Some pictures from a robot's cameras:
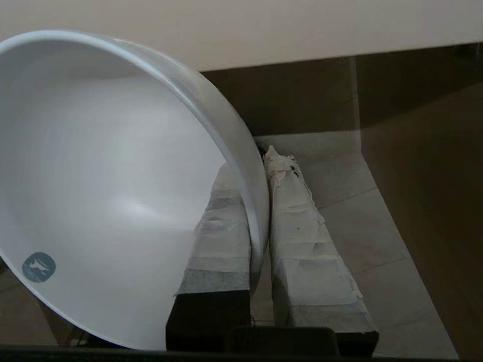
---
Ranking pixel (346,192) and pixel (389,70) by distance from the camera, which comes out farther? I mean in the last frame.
Pixel (346,192)

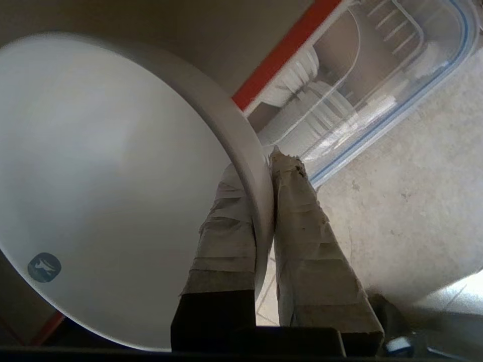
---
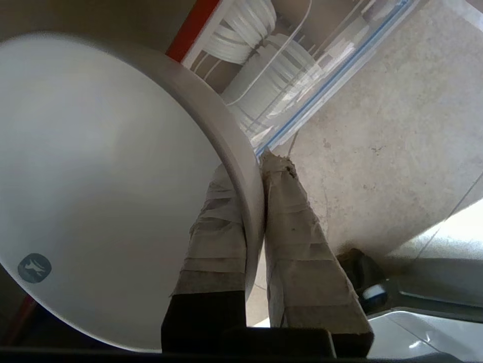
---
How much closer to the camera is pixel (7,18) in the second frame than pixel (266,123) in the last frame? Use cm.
16 cm

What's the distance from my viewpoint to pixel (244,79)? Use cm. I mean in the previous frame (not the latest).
16 cm

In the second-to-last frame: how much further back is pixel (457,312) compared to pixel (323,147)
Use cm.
30 cm

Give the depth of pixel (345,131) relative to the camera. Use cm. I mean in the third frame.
63 cm

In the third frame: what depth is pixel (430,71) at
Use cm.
54 cm

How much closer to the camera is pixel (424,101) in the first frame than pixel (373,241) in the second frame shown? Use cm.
25 cm

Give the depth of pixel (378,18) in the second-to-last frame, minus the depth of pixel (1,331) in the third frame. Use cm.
-9 cm

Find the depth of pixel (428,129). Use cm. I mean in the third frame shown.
58 cm

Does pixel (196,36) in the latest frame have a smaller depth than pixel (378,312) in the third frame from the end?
Yep

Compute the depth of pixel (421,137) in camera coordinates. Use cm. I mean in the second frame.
56 cm

